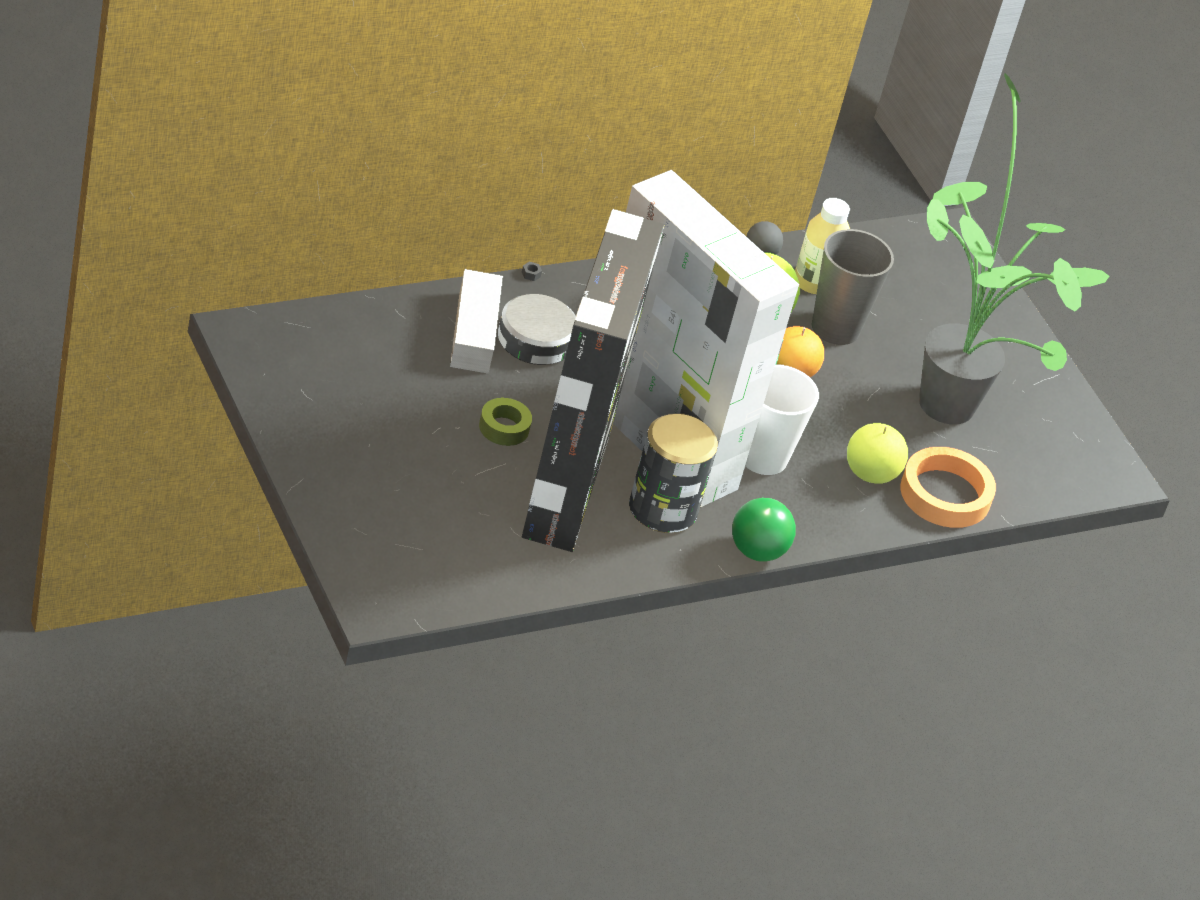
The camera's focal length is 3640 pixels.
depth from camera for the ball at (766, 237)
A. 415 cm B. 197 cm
A.
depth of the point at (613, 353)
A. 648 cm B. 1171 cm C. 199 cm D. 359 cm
D.
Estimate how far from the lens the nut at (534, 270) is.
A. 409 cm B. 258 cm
A.
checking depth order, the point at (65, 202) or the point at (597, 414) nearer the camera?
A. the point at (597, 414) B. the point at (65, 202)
A.
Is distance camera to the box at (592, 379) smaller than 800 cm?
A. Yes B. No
A.
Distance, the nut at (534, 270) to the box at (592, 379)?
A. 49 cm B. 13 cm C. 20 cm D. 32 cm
A.
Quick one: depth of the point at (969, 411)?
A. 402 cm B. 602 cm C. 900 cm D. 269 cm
A.
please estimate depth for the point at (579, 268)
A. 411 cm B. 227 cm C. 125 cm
A.
